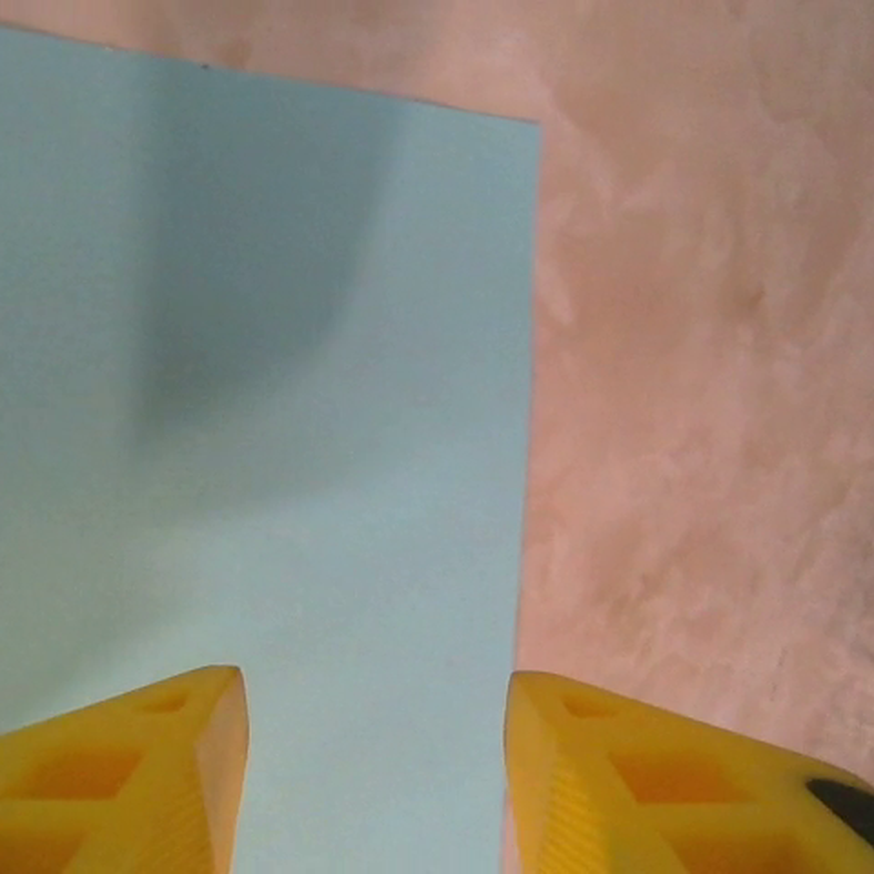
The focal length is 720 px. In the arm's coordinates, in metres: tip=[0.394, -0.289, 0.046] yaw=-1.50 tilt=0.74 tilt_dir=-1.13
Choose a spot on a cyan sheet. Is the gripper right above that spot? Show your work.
Cyan sheet: at (164, 365)
Where the gripper would land: (260, 626)
Gap right in the picture ~ -0.014 m
Gap up in the picture ~ 0.043 m
Picture right, in the arm's axes = (cos(yaw), sin(yaw)) = (cos(-1.50), sin(-1.50)) = (0.071, -0.997)
Picture up, in the arm's axes = (-sin(yaw), cos(yaw)) = (0.997, 0.071)
Move = gap right * picture right + gap up * picture up = -0.014 * (0.071, -0.997) + 0.043 * (0.997, 0.071) = (0.042, 0.017) m
Goal = tip + move = (0.394, -0.289) + (0.042, 0.017) = (0.436, -0.272) m
Distance to move = sqrt(0.042**2 + 0.017**2) = 0.045 m
Lined up (within 0.02 m)? 0.045 >= 0.02, so no
